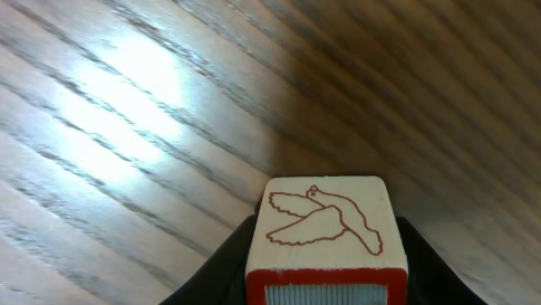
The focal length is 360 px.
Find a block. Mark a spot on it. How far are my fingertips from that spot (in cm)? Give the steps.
Where the fingertips would meet: at (320, 236), depth ≈ 9.5 cm
Block: at (327, 261), depth ≈ 6.6 cm
Ahead = object depth − fingertip depth = 6.6 − 9.5 = -2.9 cm
Right of the fingertips ≈ 0.2 cm
Down from the fingertips ≈ -0.6 cm
Straight-line distance = √(ahead² + right² + down²) = √((-2.9)² + 0.2² + (-0.6)²) = 3.0 cm
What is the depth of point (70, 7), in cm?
7.5
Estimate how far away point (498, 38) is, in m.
0.08
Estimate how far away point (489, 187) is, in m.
0.10
